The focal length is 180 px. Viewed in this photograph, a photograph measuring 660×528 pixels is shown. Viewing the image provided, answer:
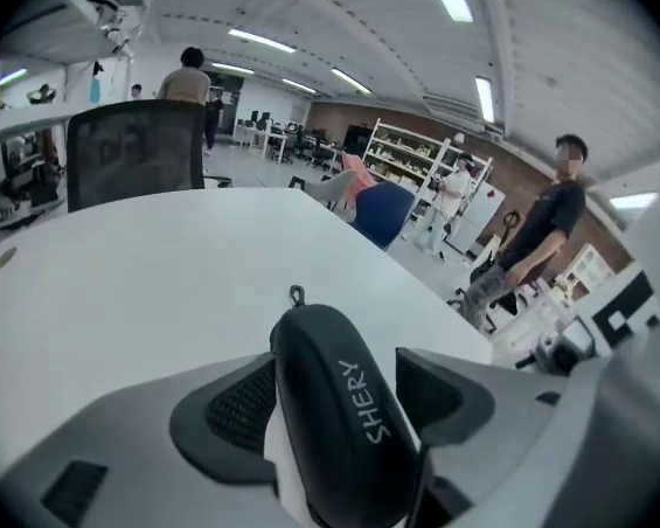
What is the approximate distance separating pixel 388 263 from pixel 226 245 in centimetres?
28.5

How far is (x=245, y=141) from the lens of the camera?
15.339 feet

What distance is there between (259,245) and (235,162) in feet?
14.018

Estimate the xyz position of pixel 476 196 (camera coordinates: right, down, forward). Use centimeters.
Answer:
(291.2, -135.8, 282.2)

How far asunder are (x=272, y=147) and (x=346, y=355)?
5651 millimetres

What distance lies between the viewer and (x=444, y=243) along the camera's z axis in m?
3.334

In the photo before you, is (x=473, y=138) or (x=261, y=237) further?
(x=473, y=138)

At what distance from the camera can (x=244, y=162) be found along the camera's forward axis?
3.489m

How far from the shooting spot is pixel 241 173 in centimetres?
289.6

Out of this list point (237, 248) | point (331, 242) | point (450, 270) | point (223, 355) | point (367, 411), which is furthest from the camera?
point (450, 270)

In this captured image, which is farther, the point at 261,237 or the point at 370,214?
the point at 370,214

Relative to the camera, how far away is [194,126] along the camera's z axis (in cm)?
42.3

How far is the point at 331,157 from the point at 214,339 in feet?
19.689

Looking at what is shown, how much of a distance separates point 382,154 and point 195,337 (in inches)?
201.47

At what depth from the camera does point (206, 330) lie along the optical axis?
142 mm

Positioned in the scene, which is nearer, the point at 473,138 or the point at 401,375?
the point at 401,375

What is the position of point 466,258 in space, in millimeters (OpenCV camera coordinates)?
(2806, -116, 3106)

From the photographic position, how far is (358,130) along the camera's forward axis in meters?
4.352

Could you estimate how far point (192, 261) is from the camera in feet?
0.641

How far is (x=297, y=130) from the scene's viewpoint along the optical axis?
14.560 feet

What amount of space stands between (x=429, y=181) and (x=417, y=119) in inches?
65.60

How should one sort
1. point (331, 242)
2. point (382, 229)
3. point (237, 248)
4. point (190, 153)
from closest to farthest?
point (237, 248) → point (331, 242) → point (190, 153) → point (382, 229)

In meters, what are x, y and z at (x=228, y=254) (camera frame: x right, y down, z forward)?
(-0.141, -0.014, 0.227)
